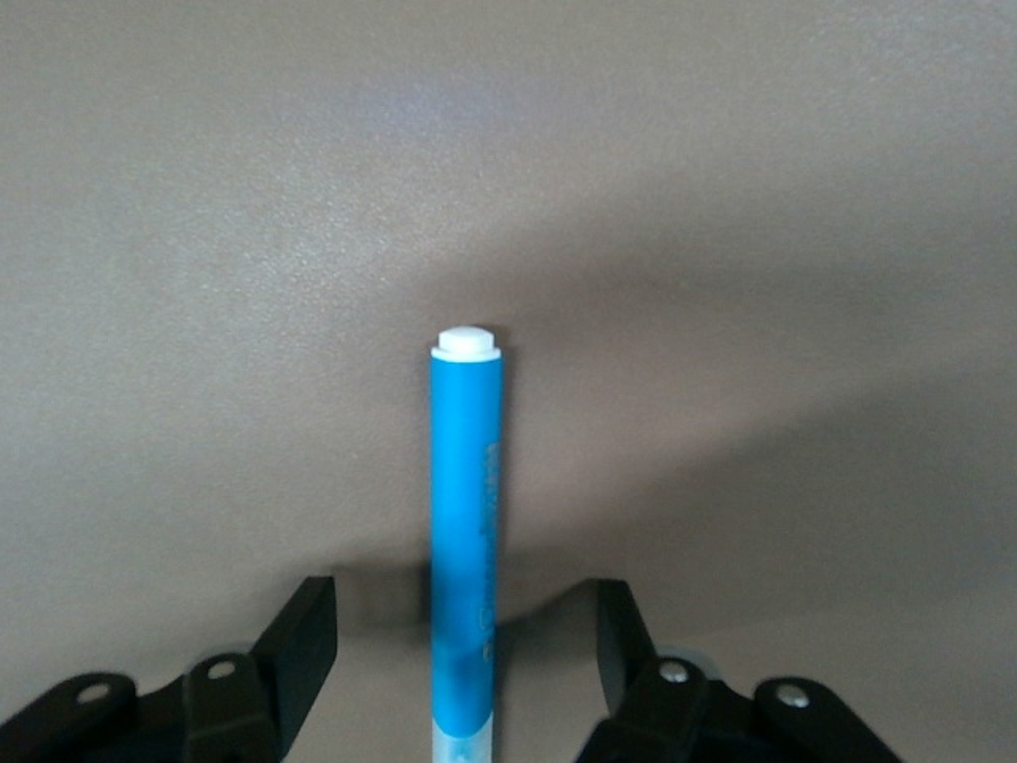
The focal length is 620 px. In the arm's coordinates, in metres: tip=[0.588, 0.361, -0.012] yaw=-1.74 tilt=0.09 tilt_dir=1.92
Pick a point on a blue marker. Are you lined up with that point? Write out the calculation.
Blue marker: pixel (469, 539)
Where the gripper would land: (472, 607)
Error right in the image: about 0.002 m
Error up in the image: about 0.028 m
Image right, in the arm's axes = (cos(yaw), sin(yaw)) = (cos(-1.74), sin(-1.74)) = (-0.168, -0.986)
Image up, in the arm's axes = (-sin(yaw), cos(yaw)) = (0.986, -0.168)
Move = error right * image right + error up * image up = 0.002 * (-0.168, -0.986) + 0.028 * (0.986, -0.168) = (0.027, -0.007) m
New position = tip + move = (0.588, 0.361) + (0.027, -0.007) = (0.615, 0.354) m
Length of the move = sqrt(0.027^2 + (-0.007)^2) = 0.028 m
Lined up (within 0.02 m)? 0.028 >= 0.02, so no
